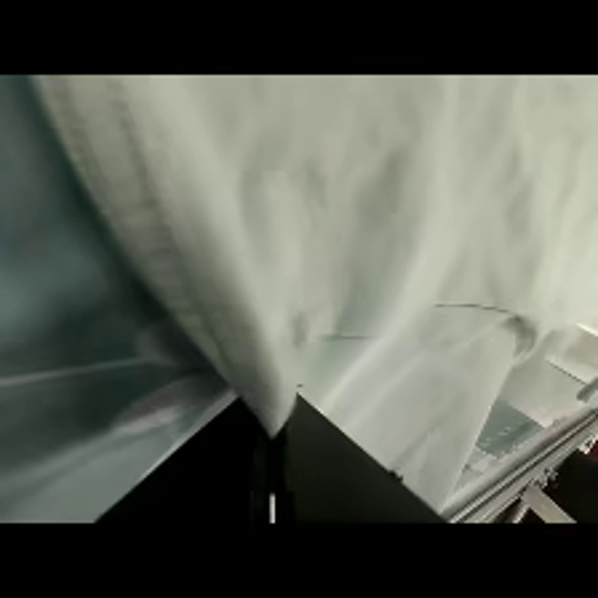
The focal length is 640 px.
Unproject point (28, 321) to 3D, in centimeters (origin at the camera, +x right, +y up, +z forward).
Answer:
(-4.4, -0.2, 11.2)

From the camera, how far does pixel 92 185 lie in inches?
4.20

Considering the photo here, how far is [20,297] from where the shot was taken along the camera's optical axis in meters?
0.109

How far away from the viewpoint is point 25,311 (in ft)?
0.363

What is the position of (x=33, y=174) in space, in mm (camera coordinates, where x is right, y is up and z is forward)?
(-38, 21, 99)

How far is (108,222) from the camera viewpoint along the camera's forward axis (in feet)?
0.370

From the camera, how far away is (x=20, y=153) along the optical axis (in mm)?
96

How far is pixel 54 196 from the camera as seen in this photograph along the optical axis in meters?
0.104

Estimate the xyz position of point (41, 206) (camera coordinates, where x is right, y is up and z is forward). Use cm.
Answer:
(-3.8, 1.6, 10.3)

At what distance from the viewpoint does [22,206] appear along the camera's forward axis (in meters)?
0.101

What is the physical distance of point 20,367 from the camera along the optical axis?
0.116 metres

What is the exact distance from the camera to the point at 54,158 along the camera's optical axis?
10.0 centimetres
